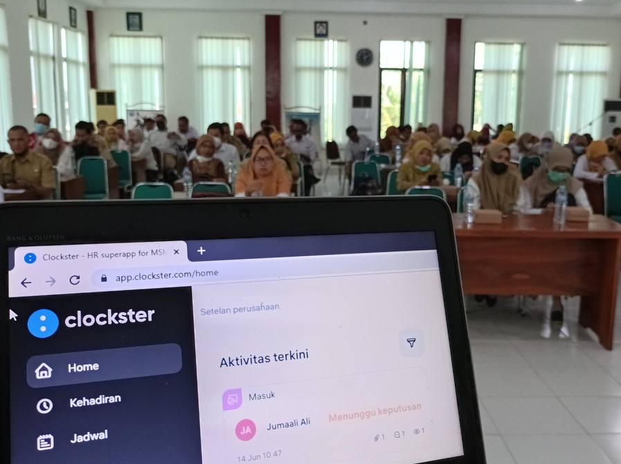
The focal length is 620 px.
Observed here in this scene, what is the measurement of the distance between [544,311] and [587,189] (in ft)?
9.87

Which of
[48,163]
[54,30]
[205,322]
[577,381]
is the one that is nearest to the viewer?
[205,322]

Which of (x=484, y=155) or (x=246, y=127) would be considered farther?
(x=246, y=127)

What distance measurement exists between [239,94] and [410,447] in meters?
14.1

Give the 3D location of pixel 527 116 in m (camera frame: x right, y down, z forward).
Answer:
(5.06, -2.71, 14.23)

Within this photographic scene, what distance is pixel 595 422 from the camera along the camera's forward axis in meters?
2.90

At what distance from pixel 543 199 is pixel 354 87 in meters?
9.99

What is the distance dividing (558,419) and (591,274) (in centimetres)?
132

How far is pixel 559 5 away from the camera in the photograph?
13.3 metres

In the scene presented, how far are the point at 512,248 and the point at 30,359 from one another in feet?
11.9

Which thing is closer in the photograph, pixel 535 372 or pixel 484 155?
pixel 535 372

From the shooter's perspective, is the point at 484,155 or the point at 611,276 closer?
the point at 611,276

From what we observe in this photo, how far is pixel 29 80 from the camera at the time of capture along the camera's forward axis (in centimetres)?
1083

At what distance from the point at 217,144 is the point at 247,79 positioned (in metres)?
7.11

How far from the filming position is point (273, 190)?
5.26m

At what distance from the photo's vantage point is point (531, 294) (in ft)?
12.9

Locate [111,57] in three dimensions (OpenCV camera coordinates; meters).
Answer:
(-4.45, -3.93, 14.17)

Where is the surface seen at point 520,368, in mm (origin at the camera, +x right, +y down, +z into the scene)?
(1225, 792, 3551)

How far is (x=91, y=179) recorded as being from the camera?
7163 mm

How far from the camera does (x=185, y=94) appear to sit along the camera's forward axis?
1421 cm

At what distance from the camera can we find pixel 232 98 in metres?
14.3

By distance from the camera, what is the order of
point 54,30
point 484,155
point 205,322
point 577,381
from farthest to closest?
1. point 54,30
2. point 484,155
3. point 577,381
4. point 205,322

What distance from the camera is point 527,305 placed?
477 cm
